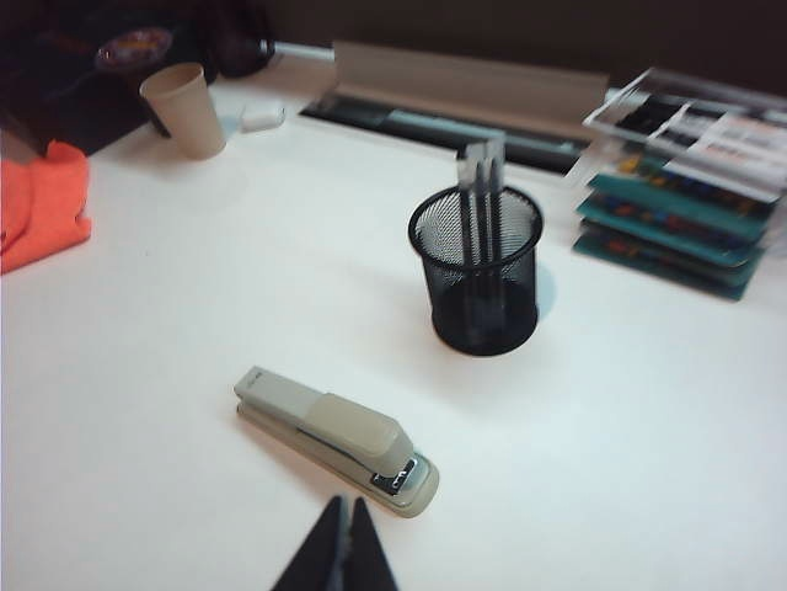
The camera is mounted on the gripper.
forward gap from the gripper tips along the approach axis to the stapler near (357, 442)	17.0 centimeters.
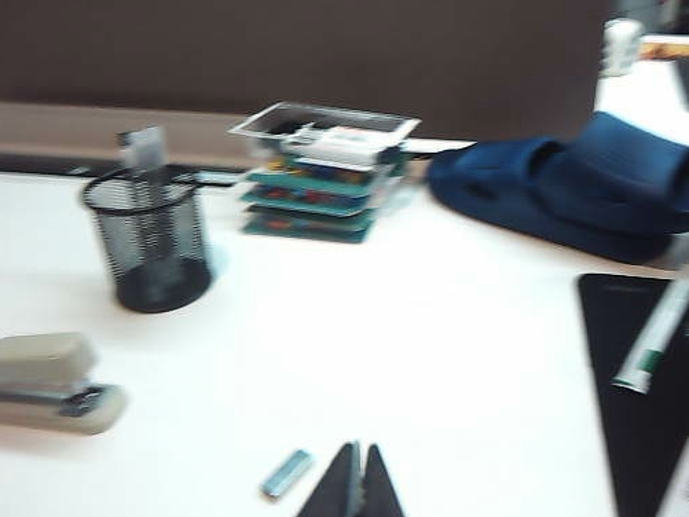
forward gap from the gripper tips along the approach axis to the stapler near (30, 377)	22.0 centimeters.
